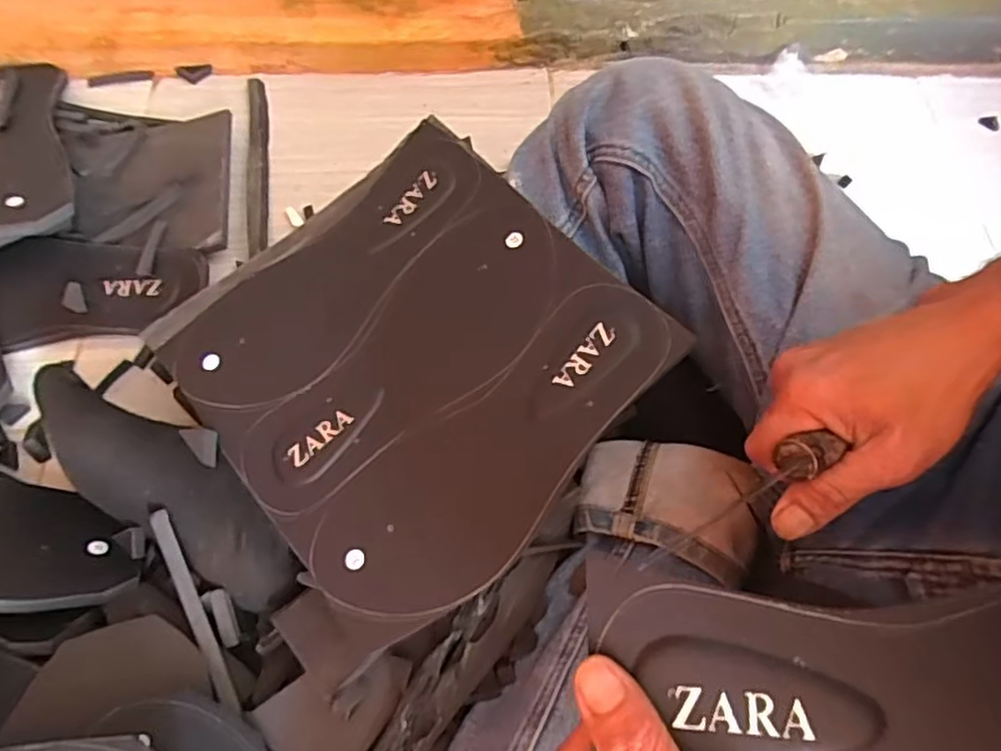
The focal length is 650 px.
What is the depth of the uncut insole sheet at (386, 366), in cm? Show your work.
Edges: (312, 579), (666, 312)
Physical size ≈ 27.9 cm
Size in the image = √((666 − 312)² + (579 − 312)²) = 443 px
Depth = focal length × physical size / size in the image = 650 × 27.9 / 443 = 40.9 cm
